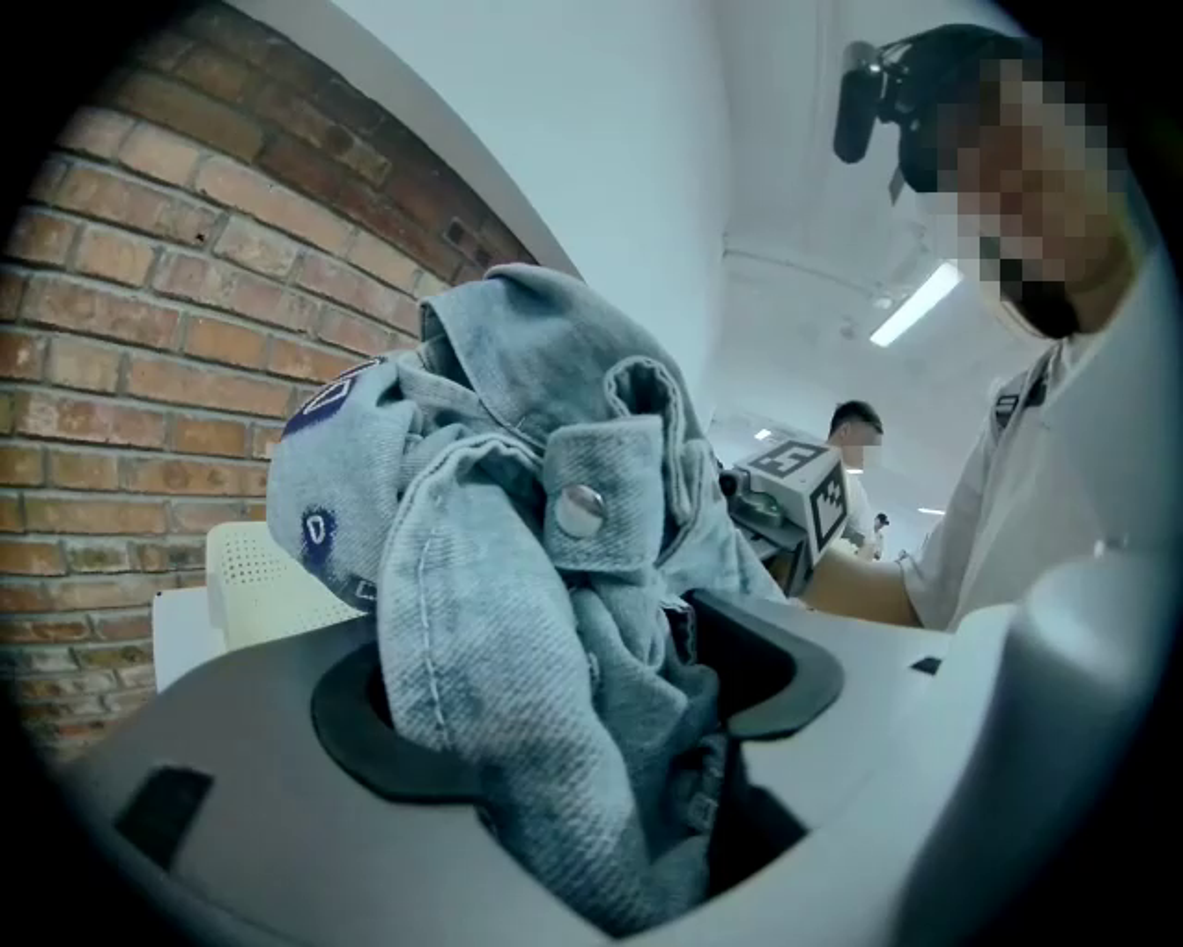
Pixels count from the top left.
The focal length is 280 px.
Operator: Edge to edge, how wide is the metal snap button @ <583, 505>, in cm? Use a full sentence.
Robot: Side to side, the width of the metal snap button @ <583, 505> is about 1.5 centimetres.
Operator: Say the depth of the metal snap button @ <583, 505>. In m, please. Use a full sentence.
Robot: The z-distance from the camera to the metal snap button @ <583, 505> is 0.080 metres.
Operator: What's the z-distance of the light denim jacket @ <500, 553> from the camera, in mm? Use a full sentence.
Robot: The camera sees the light denim jacket @ <500, 553> at a depth of 71 millimetres.
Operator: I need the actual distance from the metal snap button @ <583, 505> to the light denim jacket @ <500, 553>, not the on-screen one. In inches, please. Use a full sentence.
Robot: Measured point to point, the metal snap button @ <583, 505> and the light denim jacket @ <500, 553> are 1.1 inches apart.
